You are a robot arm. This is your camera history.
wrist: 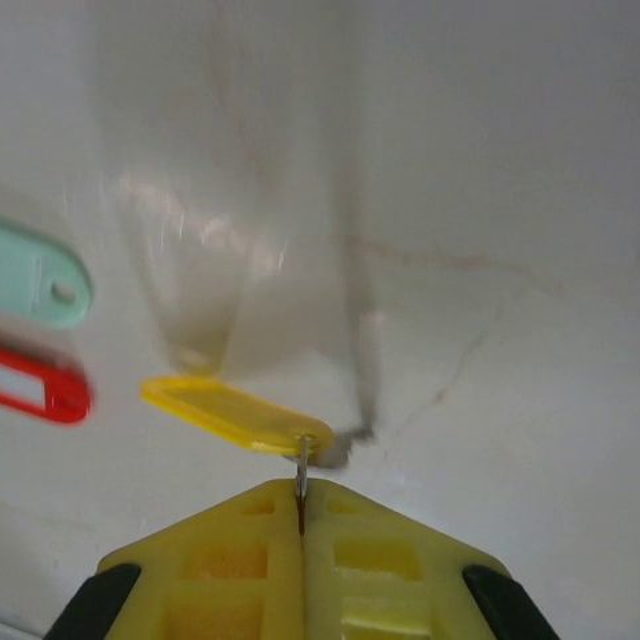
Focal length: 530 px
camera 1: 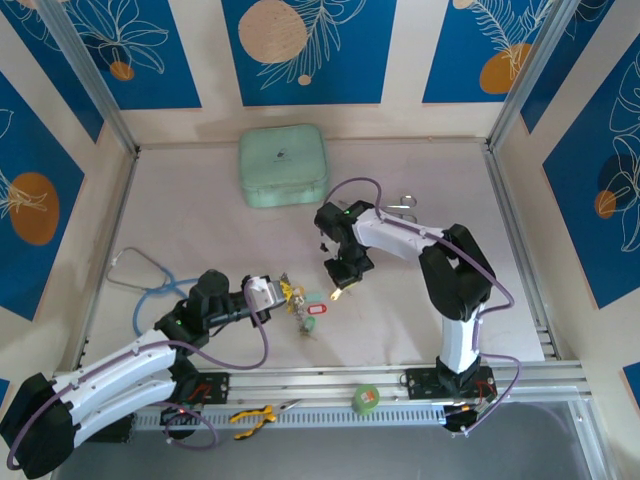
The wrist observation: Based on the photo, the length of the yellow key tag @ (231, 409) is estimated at 5 centimetres.
